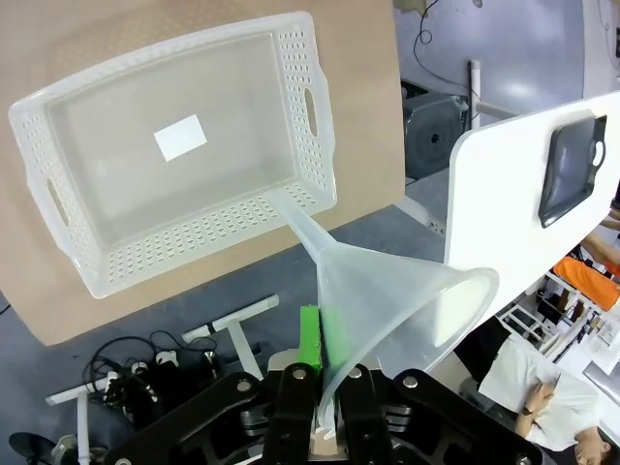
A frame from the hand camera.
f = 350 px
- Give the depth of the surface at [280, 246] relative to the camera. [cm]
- 48.7 cm
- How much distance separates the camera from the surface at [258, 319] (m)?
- 1.728 m
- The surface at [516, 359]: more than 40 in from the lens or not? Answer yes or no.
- Yes
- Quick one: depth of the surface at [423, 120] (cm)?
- 112.3 cm
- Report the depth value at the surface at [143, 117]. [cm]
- 32.9 cm
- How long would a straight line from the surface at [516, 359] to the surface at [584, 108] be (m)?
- 1.291 m
